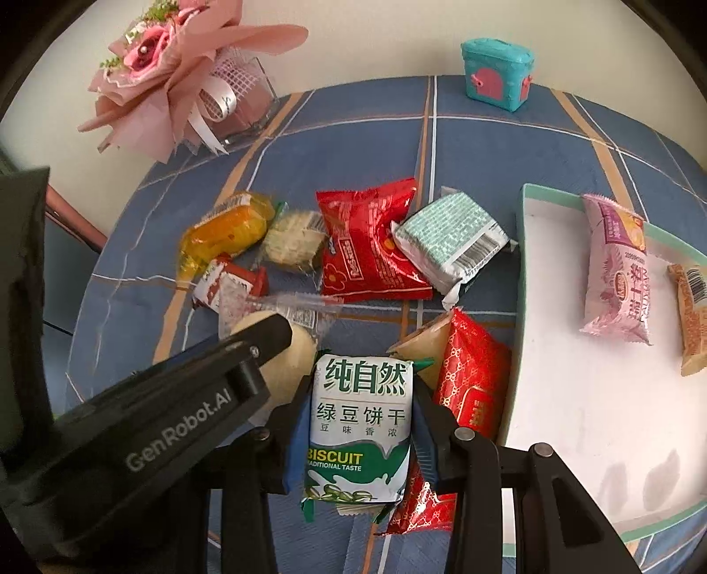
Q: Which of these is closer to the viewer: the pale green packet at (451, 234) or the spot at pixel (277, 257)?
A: the pale green packet at (451, 234)
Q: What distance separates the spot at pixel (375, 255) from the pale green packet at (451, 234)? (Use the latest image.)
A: roughly 4.8 centimetres
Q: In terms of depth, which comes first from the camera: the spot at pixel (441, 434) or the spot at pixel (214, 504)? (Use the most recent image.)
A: the spot at pixel (441, 434)
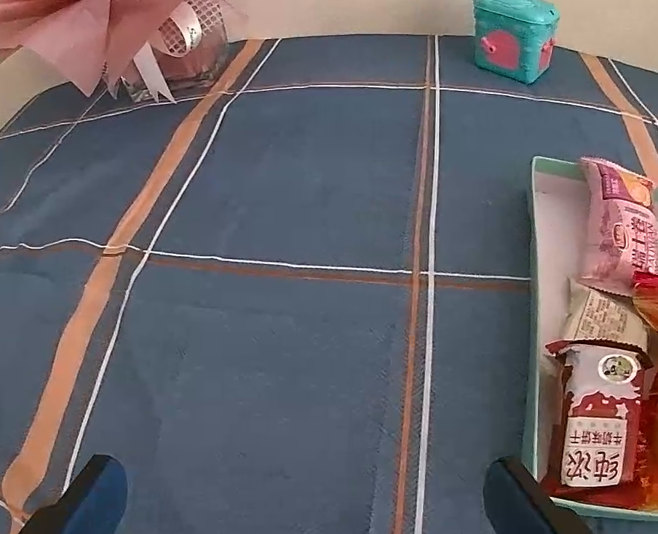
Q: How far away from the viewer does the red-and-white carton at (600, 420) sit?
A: roughly 16.7 centimetres
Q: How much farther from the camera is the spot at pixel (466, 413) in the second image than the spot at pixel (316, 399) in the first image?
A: 11.0 centimetres
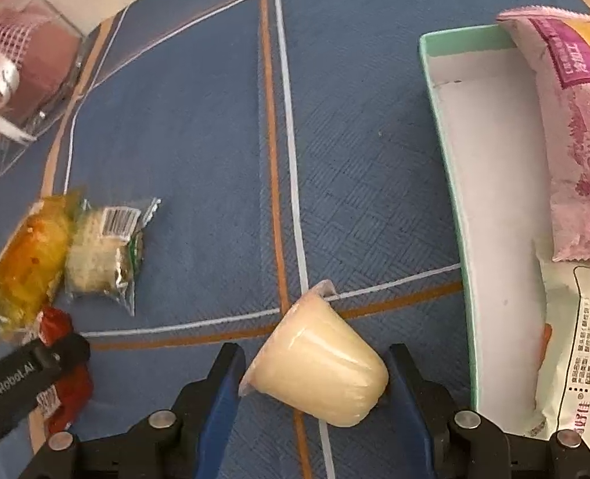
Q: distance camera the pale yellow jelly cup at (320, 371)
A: roughly 9.6 centimetres
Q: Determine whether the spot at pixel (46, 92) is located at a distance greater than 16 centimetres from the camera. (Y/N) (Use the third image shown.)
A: Y
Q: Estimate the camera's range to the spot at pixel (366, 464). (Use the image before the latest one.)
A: roughly 20.3 centimetres
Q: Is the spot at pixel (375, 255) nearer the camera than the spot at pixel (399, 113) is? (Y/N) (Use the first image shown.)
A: Y
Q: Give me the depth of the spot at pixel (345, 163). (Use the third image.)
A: roughly 15.3 centimetres
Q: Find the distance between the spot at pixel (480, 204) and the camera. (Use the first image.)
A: roughly 18.6 centimetres
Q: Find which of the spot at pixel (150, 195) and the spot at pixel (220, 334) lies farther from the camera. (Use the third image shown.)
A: the spot at pixel (150, 195)
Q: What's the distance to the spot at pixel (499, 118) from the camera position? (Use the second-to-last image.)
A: roughly 37.0 centimetres
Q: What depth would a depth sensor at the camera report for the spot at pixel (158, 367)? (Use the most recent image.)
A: roughly 16.1 centimetres
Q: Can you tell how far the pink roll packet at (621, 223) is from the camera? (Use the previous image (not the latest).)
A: roughly 23.5 centimetres
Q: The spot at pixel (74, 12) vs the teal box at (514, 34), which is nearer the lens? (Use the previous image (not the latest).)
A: the spot at pixel (74, 12)
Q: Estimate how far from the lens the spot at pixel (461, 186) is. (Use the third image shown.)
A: roughly 12.6 centimetres
